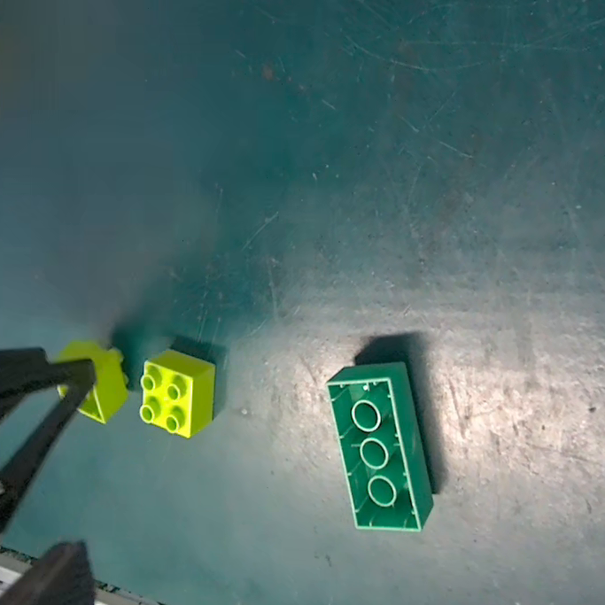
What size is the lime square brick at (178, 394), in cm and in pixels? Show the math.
True span: about 3.6 cm
Edges: (143, 392), (213, 396)
Apparent span = sqrt((213 - 143)^2 + (396 - 392)^2) = 70 px
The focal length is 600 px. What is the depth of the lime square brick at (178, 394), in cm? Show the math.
Depth = focal length * true span / apparent span = 600 * 3.6 / 70 = 30.9 cm
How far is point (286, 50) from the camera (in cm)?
27.1
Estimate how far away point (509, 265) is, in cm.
24.3
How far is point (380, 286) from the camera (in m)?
0.268
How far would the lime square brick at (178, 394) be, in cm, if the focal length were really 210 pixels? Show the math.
Depth = focal length * true span / apparent span = 210 * 3.6 / 70 = 10.8 cm
